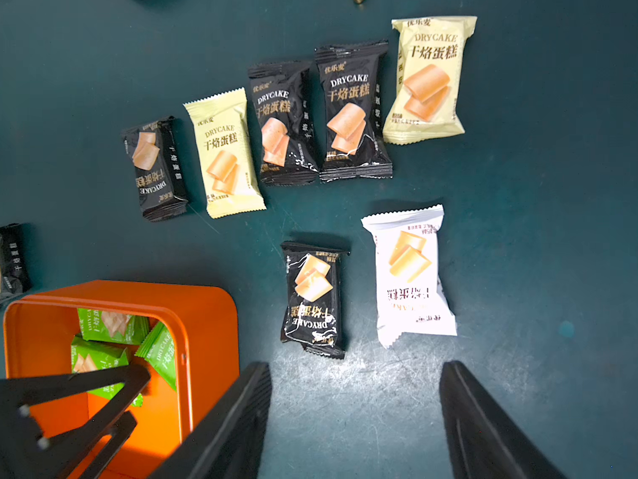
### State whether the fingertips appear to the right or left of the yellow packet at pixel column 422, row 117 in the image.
left

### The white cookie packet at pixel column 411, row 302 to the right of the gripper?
Yes.

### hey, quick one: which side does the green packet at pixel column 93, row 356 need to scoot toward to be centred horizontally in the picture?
right

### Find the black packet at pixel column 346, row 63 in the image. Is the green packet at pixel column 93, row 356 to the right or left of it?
left

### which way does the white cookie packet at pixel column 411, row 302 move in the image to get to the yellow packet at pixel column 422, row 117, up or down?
up

